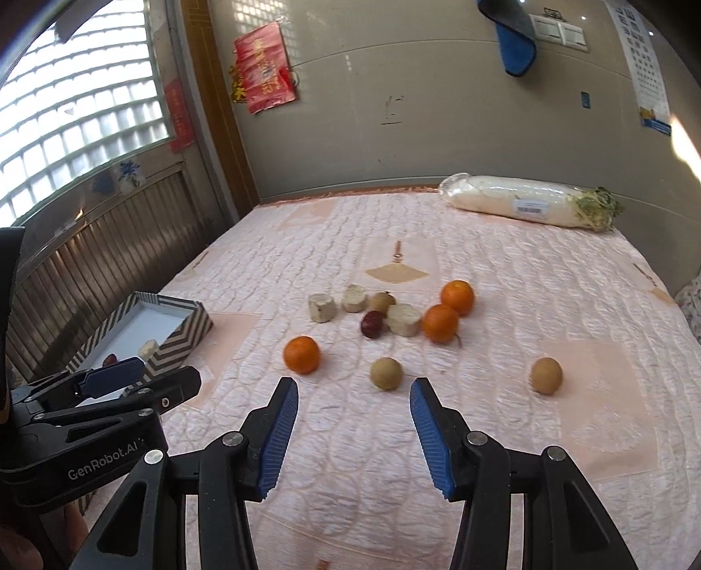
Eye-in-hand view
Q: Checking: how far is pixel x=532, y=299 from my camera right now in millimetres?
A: 249 millimeters
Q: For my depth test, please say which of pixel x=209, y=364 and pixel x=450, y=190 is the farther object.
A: Pixel x=450, y=190
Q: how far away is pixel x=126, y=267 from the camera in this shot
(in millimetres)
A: 478 millimeters
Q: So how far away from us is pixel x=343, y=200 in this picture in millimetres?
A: 601 millimeters
